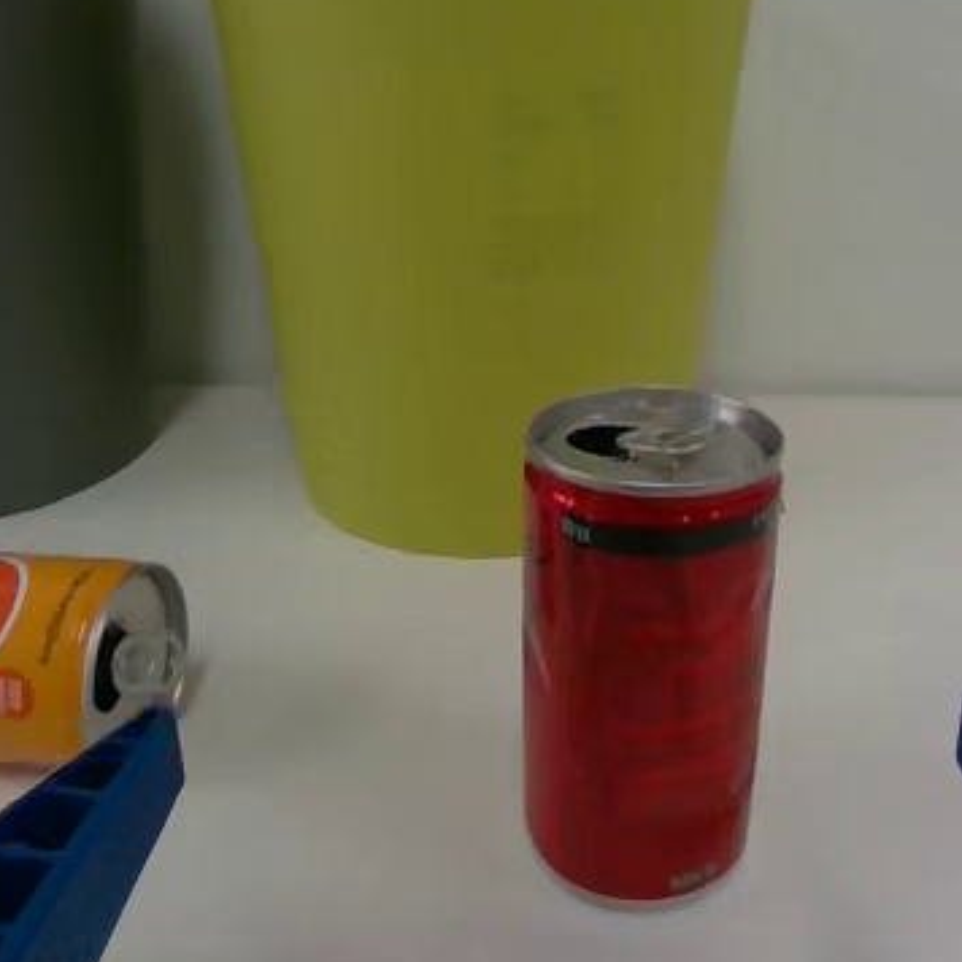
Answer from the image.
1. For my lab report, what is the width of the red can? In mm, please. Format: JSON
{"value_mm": 51}
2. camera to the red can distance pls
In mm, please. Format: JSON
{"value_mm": 203}
